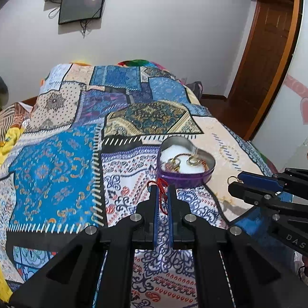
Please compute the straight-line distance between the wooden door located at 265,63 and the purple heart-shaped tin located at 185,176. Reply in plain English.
The distance from the wooden door located at 265,63 to the purple heart-shaped tin located at 185,176 is 1.966 m.
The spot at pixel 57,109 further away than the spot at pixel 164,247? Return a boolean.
true
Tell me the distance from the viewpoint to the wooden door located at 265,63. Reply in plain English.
Looking through the camera, the wooden door located at 265,63 is about 1.126 m away.
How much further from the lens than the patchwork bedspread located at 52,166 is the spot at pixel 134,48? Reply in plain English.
Compared with the patchwork bedspread located at 52,166, the spot at pixel 134,48 is farther from the lens by 0.942 m.
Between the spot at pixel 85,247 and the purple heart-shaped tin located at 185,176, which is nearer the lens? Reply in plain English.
Between the purple heart-shaped tin located at 185,176 and the spot at pixel 85,247, the one closer to the camera is the spot at pixel 85,247.
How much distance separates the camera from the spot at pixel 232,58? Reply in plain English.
The z-distance from the camera to the spot at pixel 232,58 is 1.544 m.
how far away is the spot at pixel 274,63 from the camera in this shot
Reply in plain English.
The camera is separated from the spot at pixel 274,63 by 1.001 m.
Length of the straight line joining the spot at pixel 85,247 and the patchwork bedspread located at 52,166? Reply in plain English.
The segment joining the spot at pixel 85,247 and the patchwork bedspread located at 52,166 has a length of 0.238 m.
